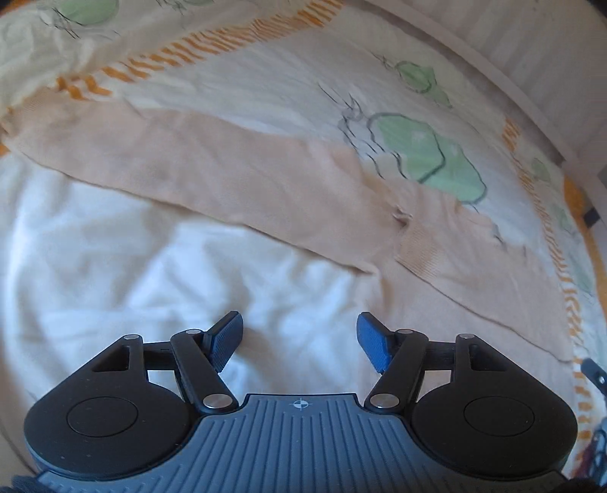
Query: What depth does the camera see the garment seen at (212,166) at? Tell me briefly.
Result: Maybe 214 millimeters.
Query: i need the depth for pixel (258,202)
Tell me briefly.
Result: The camera is 211 millimeters from pixel (258,202).
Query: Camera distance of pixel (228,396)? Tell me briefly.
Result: It's 62 millimeters away.
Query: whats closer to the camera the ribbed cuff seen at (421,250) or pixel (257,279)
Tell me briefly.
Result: Looks like pixel (257,279).
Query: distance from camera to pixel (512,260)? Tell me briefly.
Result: Maybe 307 millimeters.
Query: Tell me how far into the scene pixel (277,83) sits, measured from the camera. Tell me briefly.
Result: 355 millimeters.
